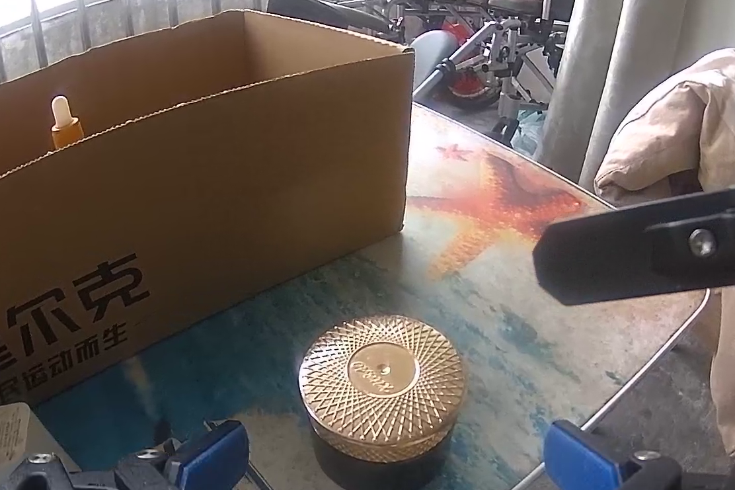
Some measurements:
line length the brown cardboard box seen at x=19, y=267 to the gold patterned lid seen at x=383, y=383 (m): 0.151
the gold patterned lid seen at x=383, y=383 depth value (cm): 16.7
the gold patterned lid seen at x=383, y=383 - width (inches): 2.2
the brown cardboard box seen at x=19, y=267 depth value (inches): 6.0
